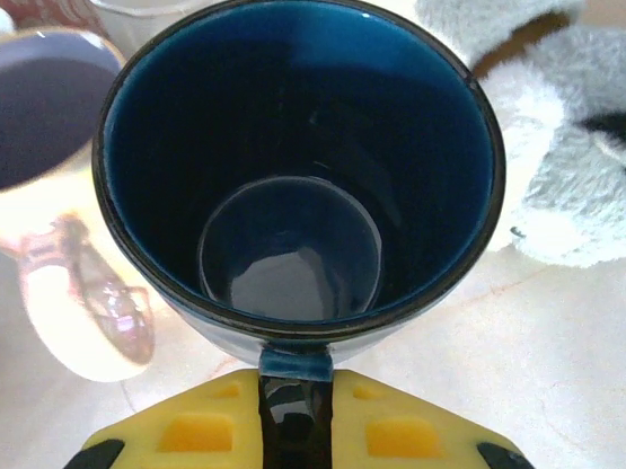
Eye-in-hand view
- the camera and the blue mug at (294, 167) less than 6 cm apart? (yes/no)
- No.
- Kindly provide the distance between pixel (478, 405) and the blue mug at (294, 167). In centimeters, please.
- The distance is about 14.1 cm.
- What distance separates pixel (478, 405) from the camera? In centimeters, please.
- Estimated at 20.6 cm.
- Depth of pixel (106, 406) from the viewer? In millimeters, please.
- Approximately 211 mm.
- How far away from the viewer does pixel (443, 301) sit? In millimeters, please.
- Around 232 mm.
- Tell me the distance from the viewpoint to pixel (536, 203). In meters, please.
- Its depth is about 0.185 m.
